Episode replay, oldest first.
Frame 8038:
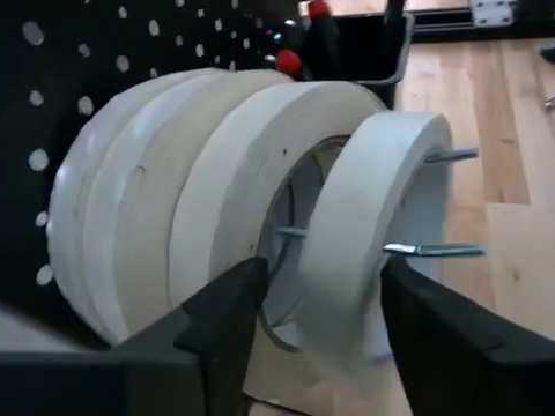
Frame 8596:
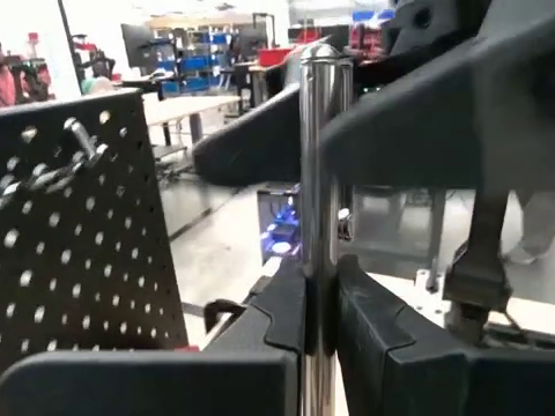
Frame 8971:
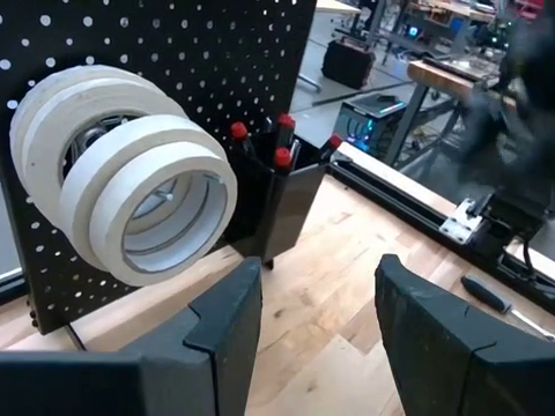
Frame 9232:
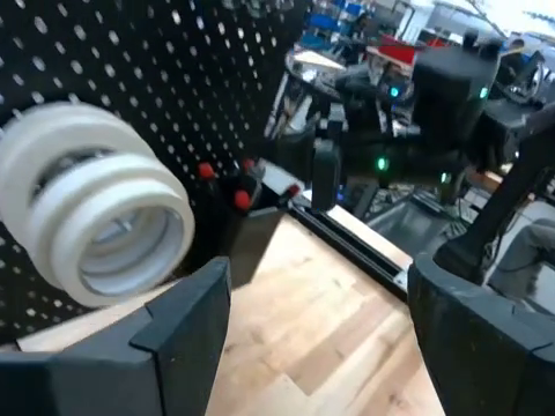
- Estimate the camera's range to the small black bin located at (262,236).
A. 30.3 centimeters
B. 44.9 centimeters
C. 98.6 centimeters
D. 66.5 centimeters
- B.
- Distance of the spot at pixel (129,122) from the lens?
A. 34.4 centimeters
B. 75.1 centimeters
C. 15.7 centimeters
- A.
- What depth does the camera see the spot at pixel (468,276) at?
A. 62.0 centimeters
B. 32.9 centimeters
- A.
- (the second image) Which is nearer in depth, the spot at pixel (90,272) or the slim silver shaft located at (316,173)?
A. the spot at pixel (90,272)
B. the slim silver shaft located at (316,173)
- B.
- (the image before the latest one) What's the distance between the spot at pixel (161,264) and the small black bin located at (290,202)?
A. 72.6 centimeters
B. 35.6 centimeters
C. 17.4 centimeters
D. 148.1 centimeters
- C.
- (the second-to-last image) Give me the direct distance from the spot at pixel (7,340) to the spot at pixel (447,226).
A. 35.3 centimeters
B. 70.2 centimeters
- B.
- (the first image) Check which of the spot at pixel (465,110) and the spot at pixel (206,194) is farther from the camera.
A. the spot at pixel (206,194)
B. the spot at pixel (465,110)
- B.
